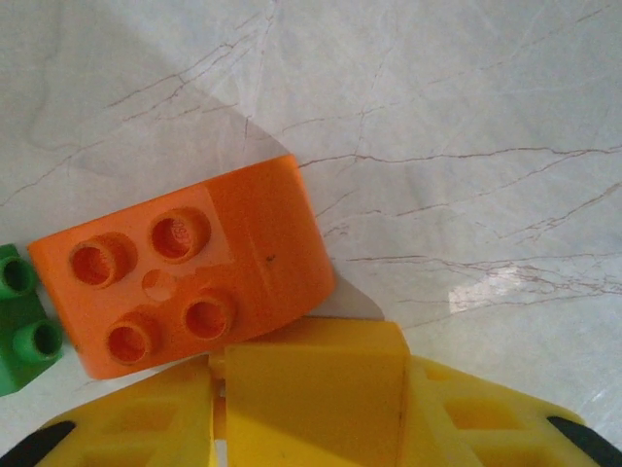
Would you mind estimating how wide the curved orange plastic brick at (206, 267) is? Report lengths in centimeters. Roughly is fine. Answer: 3
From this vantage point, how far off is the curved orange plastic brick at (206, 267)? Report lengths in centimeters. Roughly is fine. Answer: 7
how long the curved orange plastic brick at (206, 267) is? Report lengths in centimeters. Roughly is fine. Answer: 6
